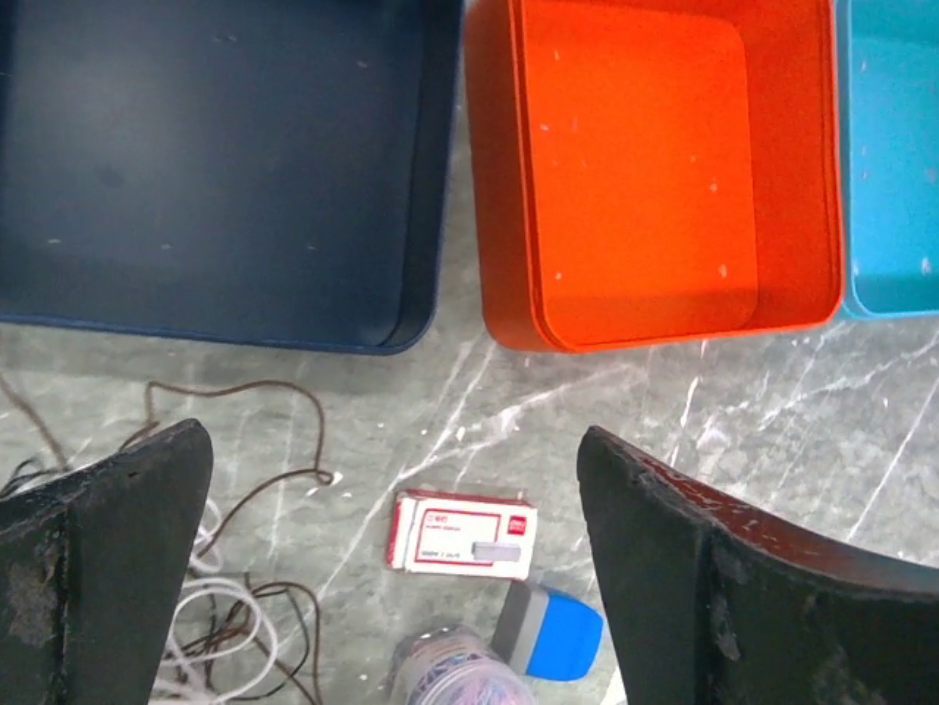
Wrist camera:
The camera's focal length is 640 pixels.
Where should a robot be, left or right of the orange bin at (655, 116), to pull it away from the side edge of the picture it's nearest?
left
The orange bin at (655, 116) would end up on which side, left or right, if the picture were turned through 360°?
right
